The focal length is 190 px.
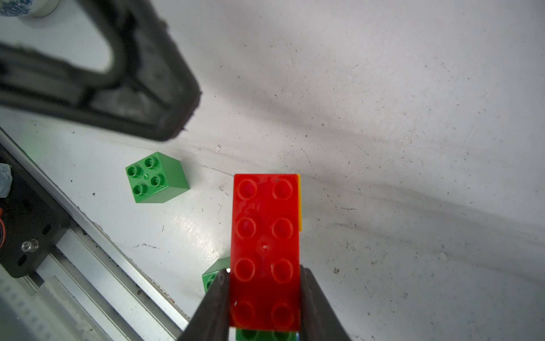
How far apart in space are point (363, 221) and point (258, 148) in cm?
12.2

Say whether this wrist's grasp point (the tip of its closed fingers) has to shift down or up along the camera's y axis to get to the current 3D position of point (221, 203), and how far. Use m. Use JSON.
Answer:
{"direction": "up", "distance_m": 0.020}

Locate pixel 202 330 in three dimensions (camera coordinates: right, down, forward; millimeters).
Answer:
(-20, 48, 61)

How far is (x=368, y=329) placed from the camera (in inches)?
6.58

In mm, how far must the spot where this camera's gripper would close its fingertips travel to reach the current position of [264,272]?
15

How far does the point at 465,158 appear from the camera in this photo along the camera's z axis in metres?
0.183

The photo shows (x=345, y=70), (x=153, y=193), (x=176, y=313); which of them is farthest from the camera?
(x=345, y=70)

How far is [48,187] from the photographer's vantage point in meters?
0.209

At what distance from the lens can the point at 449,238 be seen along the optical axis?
0.174 metres

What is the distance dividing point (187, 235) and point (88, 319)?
0.119 metres

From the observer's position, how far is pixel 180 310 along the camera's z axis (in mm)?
180

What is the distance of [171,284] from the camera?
0.184 meters

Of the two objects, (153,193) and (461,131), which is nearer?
(153,193)

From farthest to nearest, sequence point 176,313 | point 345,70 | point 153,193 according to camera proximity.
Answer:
point 345,70 > point 176,313 > point 153,193

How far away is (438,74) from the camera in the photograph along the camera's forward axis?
197 millimetres

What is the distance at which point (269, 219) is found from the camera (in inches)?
3.46

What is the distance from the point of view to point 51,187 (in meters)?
0.209

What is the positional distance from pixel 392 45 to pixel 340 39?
0.181ft

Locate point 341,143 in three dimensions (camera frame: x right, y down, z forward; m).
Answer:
(0.077, -0.026, 0.194)

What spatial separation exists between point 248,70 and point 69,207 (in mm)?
238

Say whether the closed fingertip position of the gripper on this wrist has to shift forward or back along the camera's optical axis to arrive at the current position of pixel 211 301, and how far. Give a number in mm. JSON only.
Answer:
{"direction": "back", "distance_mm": 22}

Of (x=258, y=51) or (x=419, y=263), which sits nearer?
(x=419, y=263)

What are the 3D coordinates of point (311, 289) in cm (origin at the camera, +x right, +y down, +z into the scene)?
(1.9, 4.5, 7.7)

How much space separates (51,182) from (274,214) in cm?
26.8

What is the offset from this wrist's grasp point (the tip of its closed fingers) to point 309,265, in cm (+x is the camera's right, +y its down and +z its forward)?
(4.1, 3.2, 8.3)

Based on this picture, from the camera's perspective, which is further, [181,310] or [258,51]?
[258,51]

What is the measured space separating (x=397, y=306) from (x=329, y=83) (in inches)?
8.19
